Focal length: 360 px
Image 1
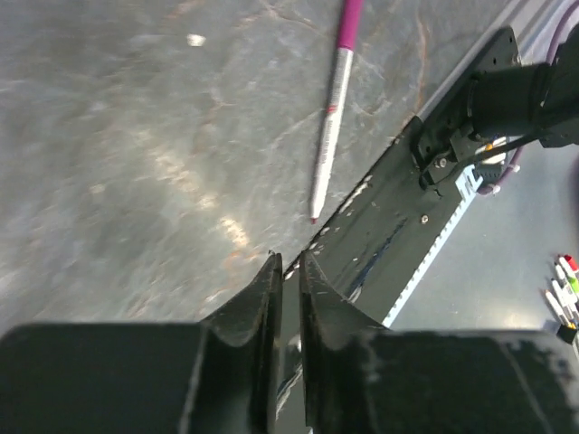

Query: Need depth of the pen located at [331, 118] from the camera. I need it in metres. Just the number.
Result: 0.253
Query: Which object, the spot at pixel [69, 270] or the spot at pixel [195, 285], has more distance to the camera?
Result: spot at pixel [195, 285]
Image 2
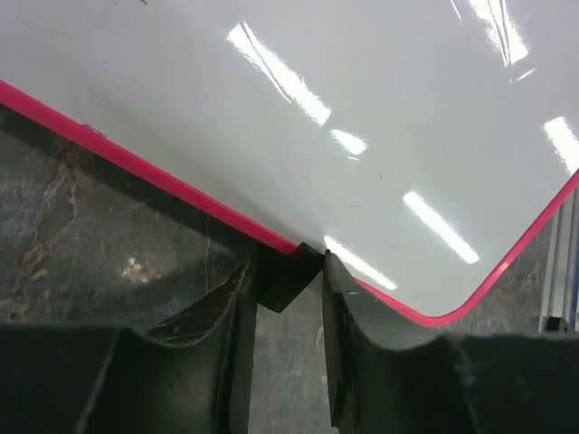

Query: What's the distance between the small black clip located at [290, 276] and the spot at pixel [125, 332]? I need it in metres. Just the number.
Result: 0.106
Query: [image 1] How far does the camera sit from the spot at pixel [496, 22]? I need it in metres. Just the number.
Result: 0.374
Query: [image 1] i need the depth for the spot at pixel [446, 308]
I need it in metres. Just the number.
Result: 0.382
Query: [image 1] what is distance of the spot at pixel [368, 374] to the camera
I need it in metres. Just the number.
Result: 0.033
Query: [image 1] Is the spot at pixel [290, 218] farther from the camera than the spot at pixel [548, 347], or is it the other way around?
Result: spot at pixel [290, 218]
